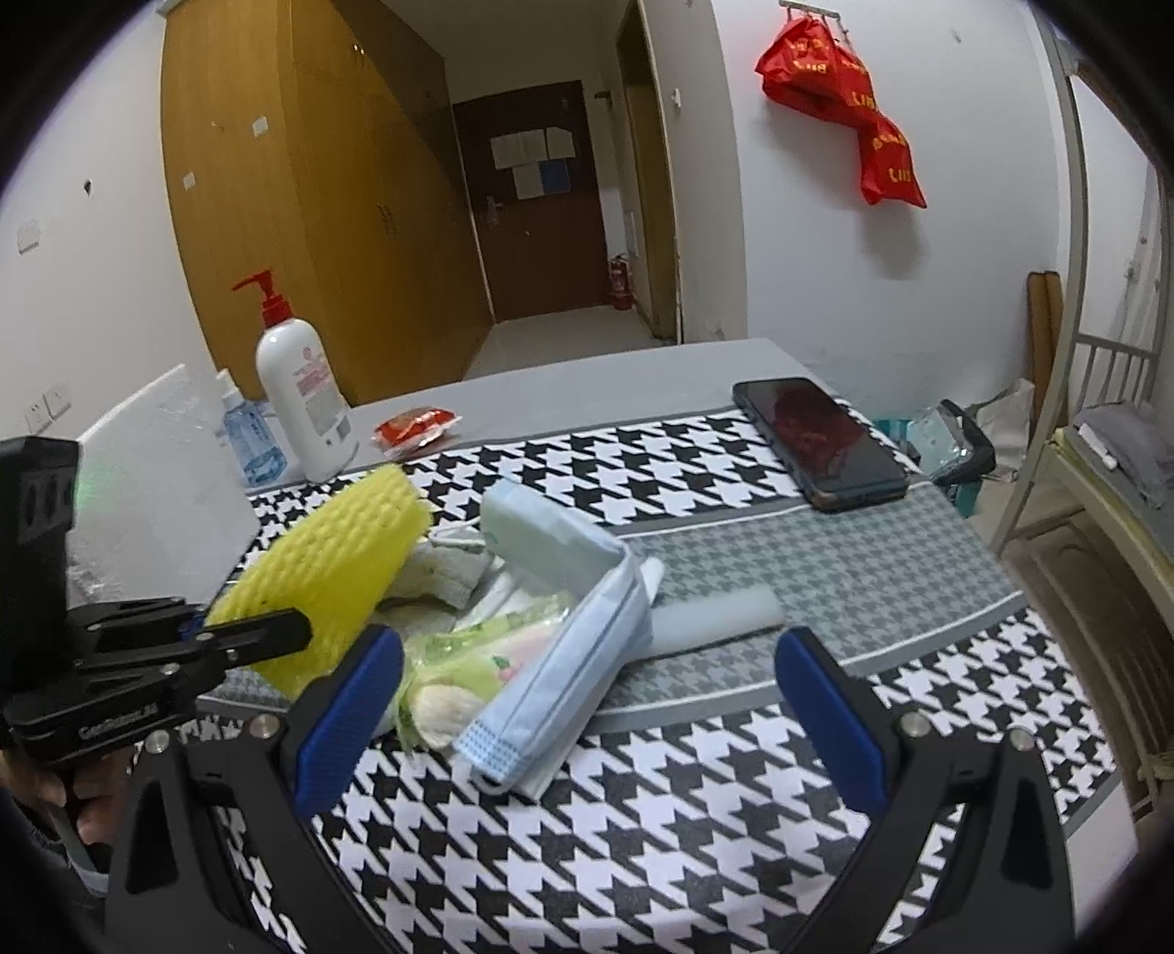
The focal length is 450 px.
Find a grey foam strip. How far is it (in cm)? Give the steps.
Pixel: (712, 621)
Edges: (702, 596), (713, 645)
Span in the image = √((713 - 702)² + (645 - 596)²) = 50 px
Physical span ≈ 2.2 cm
Distance from the camera = focal length · physical span / span in the image = 450 · 2.2 / 50 = 19.8 cm
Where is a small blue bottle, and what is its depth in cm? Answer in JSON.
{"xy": [254, 441], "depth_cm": 36.9}
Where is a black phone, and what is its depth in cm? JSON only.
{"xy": [822, 441], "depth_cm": 27.8}
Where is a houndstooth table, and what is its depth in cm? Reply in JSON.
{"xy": [661, 867], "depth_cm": 11.5}
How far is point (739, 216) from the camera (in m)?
1.005
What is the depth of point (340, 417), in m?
0.371
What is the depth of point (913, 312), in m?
1.104
